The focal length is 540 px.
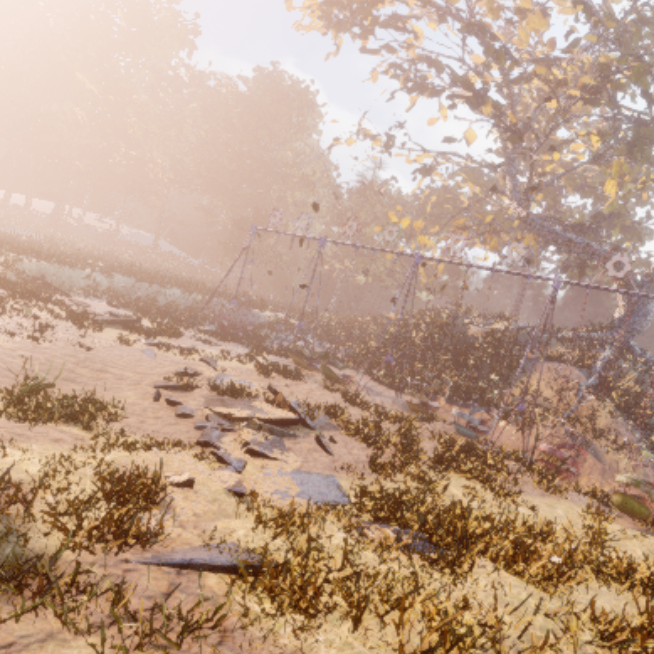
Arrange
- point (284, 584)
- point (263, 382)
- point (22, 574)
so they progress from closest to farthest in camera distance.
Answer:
point (22, 574) < point (284, 584) < point (263, 382)

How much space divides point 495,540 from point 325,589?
316 cm

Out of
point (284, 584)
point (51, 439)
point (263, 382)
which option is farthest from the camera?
point (263, 382)

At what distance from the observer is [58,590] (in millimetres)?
4903

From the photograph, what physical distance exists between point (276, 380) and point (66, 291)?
15.2 m

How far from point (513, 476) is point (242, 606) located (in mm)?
11671

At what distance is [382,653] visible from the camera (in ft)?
16.5

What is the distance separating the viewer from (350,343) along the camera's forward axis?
36904 mm

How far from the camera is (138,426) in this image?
1097cm

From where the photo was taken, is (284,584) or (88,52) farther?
(88,52)

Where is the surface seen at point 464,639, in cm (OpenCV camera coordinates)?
(142, 321, 555)

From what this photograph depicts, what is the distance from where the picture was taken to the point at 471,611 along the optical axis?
6169mm

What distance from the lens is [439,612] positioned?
5483 millimetres

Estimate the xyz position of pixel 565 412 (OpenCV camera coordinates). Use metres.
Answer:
(10.48, 3.75, 23.54)

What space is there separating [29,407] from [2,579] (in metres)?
5.46

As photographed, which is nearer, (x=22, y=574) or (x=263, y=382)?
(x=22, y=574)

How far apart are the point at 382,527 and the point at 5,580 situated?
547cm

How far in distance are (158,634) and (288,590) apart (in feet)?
5.63

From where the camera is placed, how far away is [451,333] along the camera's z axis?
27717 mm

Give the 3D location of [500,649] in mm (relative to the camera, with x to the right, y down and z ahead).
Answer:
(1657, 3083, 5152)

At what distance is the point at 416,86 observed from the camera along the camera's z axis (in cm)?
3234

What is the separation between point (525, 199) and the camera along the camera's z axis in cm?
3034
